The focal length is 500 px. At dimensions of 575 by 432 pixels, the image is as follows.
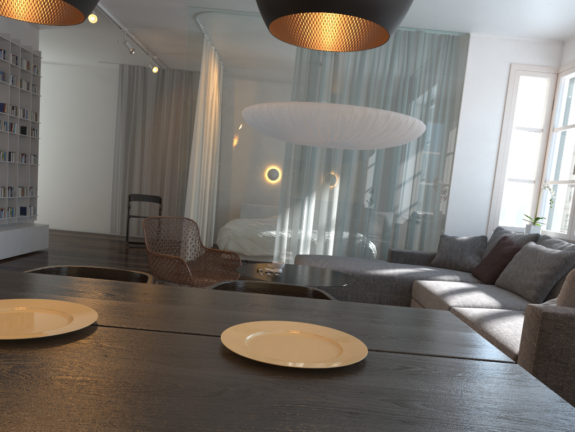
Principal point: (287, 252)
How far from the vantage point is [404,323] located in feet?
5.08

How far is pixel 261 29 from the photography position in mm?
5042

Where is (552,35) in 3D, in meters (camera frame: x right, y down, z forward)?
(2.61, -2.14, 4.90)

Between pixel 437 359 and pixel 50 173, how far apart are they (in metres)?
8.68

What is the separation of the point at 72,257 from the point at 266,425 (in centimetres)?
580

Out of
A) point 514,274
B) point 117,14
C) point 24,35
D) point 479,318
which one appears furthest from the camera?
point 24,35

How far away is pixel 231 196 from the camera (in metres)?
5.26

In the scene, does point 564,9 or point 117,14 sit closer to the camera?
point 564,9

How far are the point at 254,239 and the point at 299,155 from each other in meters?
1.01

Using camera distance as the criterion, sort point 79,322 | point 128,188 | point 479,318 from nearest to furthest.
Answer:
point 79,322 → point 479,318 → point 128,188

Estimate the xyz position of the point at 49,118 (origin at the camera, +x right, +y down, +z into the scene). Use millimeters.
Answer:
(-4015, -2275, 8384)

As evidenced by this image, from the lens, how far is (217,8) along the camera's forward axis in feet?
16.4

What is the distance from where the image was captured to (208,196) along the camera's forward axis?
5.26 m

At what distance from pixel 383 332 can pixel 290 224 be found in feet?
12.9

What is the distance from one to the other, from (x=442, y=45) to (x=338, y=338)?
4.66m

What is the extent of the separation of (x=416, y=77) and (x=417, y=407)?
4789 mm

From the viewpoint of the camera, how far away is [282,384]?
3.20ft

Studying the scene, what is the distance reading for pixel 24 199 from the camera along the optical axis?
609 centimetres

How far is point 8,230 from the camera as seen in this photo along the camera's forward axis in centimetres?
546

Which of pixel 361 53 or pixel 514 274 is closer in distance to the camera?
pixel 514 274

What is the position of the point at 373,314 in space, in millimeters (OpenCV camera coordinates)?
(282, 200, 1624)

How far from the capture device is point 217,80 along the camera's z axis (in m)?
5.11

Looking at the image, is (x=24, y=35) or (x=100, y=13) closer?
(x=100, y=13)
